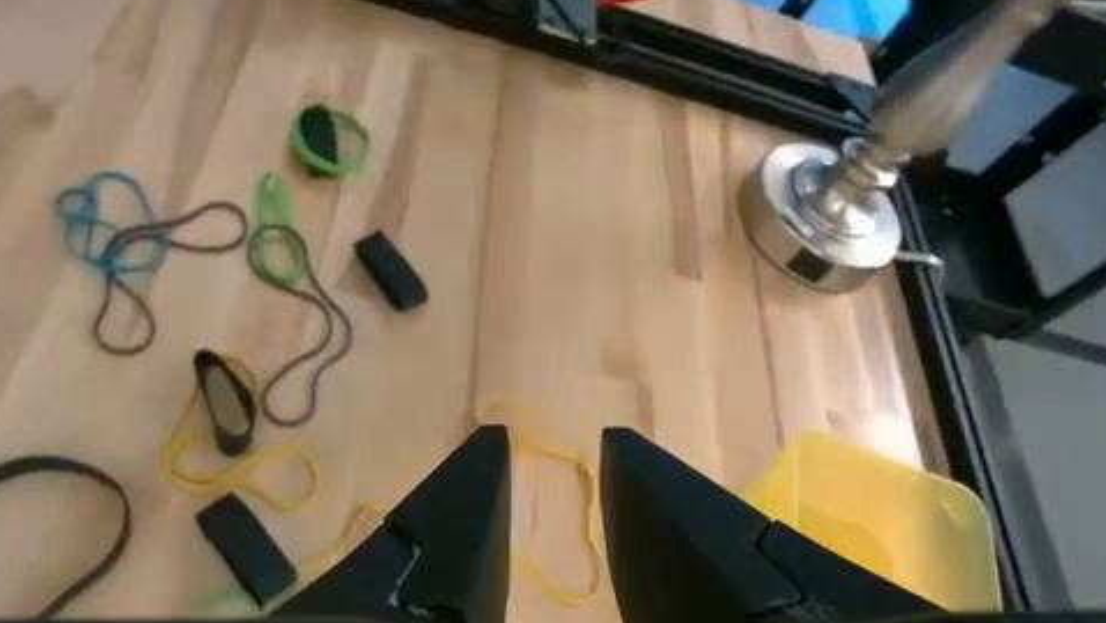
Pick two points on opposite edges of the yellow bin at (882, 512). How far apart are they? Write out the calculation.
Physical span ≈ 13.5 cm
Opposite edges: (778, 459), (995, 568)
Span in pixels = √((995 − 778)² + (568 − 459)²) = 243 px
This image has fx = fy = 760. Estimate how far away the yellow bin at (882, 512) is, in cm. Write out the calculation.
Distance = focal length × physical span / span in pixels = 760 × 13.5 / 243 = 42.2 cm
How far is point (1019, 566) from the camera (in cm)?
47.8
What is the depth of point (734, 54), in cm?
67.4
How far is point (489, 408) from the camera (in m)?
0.442
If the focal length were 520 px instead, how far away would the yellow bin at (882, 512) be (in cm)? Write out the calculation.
Distance = focal length × physical span / span in pixels = 520 × 13.5 / 243 = 28.9 cm
